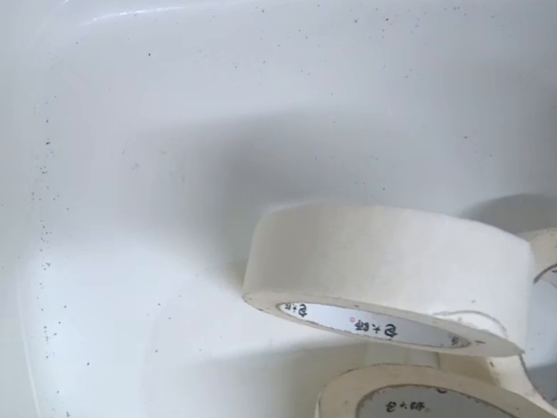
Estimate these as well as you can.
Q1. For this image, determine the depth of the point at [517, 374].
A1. 29.0 centimetres

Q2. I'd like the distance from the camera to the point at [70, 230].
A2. 24.7 centimetres

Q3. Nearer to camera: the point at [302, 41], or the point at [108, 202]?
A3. the point at [108, 202]

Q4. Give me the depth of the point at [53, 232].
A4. 24.3 centimetres

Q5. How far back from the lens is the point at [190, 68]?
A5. 29.4 centimetres

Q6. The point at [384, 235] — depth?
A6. 19.9 centimetres

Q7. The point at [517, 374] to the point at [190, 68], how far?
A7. 23.5 centimetres

